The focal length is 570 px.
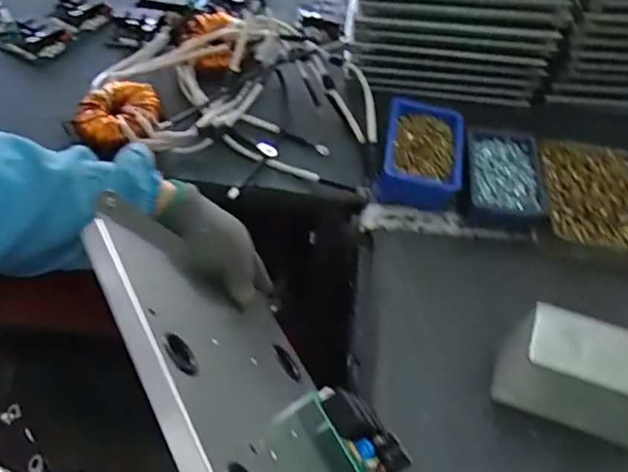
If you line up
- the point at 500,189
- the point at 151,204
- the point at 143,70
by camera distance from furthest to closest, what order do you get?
the point at 143,70
the point at 500,189
the point at 151,204

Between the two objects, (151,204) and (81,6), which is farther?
(81,6)

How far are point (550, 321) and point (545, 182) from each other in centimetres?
29.4

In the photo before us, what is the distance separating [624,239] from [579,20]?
31.2 cm

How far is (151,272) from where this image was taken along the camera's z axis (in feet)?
1.428

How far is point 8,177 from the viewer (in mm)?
381

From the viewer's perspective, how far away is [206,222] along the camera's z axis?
47.1 centimetres

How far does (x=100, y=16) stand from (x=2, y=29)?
153 mm

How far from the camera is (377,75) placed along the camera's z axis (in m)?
0.883

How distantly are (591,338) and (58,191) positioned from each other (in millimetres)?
466

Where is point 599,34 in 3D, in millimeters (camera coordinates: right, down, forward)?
(402, -283, 813)

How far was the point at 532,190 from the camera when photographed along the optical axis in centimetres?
74.0

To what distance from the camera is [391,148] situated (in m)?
0.736

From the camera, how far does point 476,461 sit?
573 millimetres

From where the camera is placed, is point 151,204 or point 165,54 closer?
point 151,204

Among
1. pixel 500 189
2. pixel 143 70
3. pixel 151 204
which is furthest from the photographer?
pixel 143 70

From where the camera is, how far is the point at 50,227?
39.0cm

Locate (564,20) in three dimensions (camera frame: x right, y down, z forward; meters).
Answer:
(0.348, -0.298, 0.800)

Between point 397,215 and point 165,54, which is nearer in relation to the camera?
point 397,215

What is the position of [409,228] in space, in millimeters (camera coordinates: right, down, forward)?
(124, -10, 741)

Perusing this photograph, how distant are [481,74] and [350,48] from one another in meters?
0.207

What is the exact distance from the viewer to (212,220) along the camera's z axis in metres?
0.473

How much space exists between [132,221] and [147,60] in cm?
52.0
